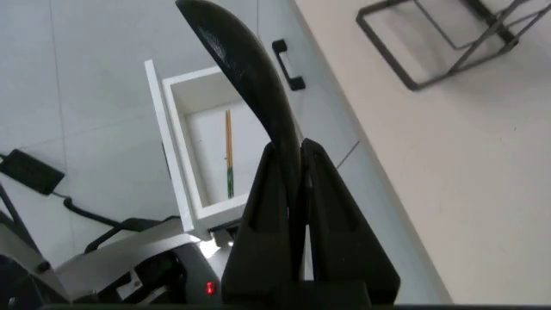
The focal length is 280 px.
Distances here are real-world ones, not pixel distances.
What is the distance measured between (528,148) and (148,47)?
1325 mm

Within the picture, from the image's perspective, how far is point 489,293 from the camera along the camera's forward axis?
23.6 centimetres

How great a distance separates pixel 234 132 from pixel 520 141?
0.567 metres

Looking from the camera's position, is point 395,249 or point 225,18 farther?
point 395,249

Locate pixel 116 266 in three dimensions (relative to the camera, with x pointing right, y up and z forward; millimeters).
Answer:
(-404, -288, 723)

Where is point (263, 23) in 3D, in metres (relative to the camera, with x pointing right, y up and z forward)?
(-0.018, 0.271, 0.574)

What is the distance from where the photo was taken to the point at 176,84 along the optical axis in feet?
2.052

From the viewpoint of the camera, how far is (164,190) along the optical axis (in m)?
1.026

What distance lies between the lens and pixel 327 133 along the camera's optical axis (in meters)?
0.424

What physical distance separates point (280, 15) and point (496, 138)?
1.165 feet

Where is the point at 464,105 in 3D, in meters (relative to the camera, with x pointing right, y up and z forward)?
(0.212, 0.055, 0.306)

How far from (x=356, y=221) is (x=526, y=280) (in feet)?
0.881

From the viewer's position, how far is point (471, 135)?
0.293 metres

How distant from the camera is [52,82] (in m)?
1.180

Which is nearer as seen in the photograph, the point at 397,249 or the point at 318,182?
the point at 318,182

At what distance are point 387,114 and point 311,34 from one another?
0.133 metres

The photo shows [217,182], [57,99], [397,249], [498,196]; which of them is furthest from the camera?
[57,99]

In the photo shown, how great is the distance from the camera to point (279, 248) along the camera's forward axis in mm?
75

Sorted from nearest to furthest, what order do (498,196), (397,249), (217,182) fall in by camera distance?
1. (498,196)
2. (397,249)
3. (217,182)

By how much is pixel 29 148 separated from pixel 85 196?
0.324 m

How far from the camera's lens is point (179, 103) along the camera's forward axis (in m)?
0.679

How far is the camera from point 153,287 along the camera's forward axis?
0.748 m

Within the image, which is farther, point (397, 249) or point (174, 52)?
point (174, 52)
